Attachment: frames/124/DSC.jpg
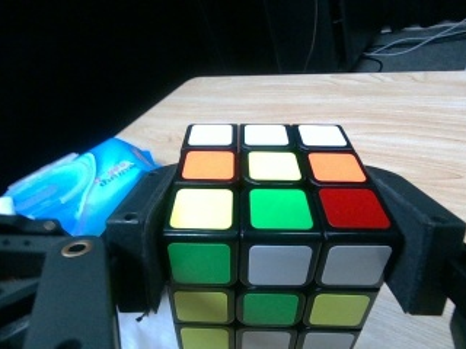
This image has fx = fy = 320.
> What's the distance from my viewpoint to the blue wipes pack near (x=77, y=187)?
About 0.317m
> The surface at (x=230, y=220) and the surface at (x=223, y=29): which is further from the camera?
The surface at (x=223, y=29)
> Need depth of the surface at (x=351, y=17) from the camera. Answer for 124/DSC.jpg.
About 1.555m
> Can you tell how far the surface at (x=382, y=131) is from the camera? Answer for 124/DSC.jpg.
About 0.334m
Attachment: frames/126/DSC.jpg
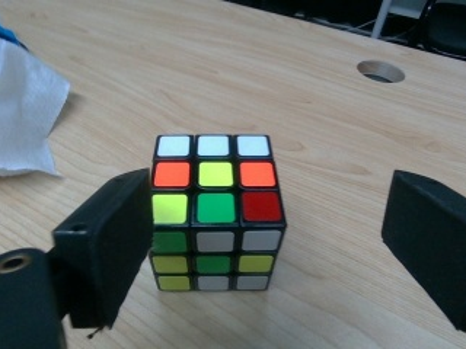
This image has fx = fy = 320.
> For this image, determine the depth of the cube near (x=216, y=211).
About 0.121m
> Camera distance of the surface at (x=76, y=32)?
About 0.369m
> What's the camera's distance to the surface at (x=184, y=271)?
About 0.142m
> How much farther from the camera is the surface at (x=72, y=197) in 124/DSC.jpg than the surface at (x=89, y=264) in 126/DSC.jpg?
0.244m
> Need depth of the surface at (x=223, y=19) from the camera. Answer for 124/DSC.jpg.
About 1.494m
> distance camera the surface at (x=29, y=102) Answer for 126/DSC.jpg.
About 0.217m
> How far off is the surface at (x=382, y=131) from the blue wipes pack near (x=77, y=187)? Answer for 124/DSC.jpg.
About 0.320m
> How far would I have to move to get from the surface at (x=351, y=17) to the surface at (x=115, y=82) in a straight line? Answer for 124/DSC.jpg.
About 1.189m
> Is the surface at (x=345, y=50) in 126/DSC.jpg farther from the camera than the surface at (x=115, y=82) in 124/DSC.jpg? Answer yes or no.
No
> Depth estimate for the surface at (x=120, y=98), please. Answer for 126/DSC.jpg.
About 0.276m
